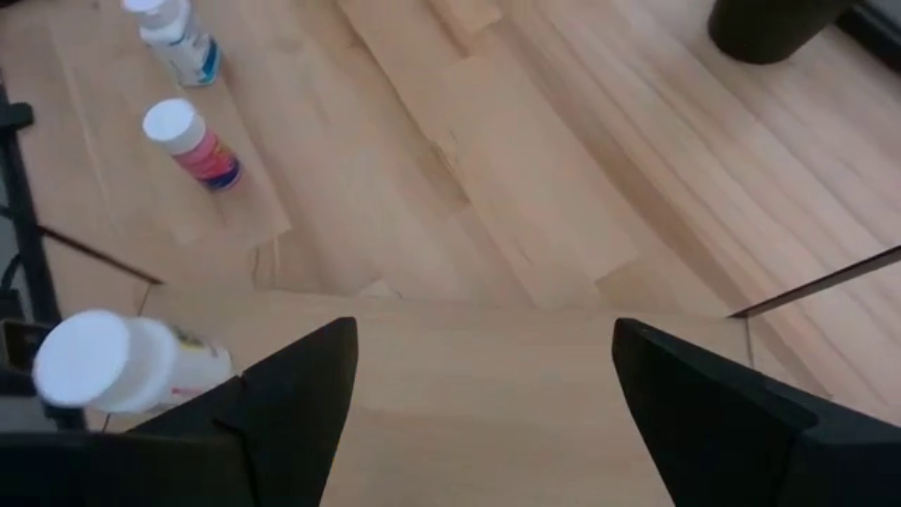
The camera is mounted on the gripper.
To centre the white-capped bottle at (183, 44) in the shot, which way should the camera pan, left or right?
Answer: Left
If a function returns true when its first argument is farther from the camera, does `check(the white-capped bottle at (183, 44), the white bottle cap at (86, 347))` return true?
Answer: Yes
To push the white bottle cap at (86, 347) off the farther of the photo's left and right edges, which side of it do I poke, right or left?
Answer: Left
Advising a photographer using on-camera flash on two matching objects: which risks being underexposed, the white-capped bottle at (183, 44) or the white bottle cap at (86, 347)?
Answer: The white-capped bottle
